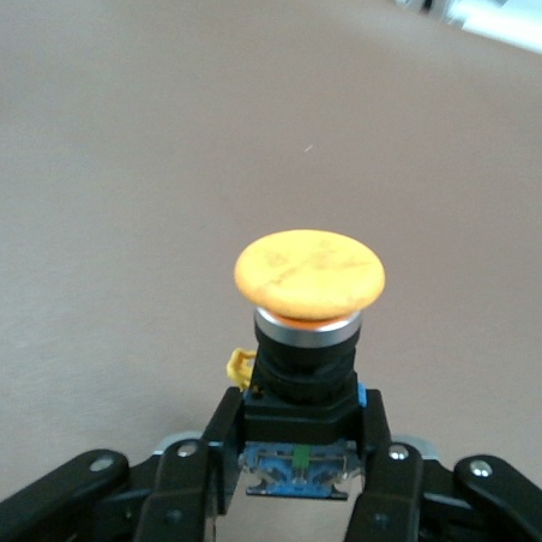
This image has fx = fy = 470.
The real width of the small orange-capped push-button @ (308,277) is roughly 4 cm.
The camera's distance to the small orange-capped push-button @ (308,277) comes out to 12 cm.
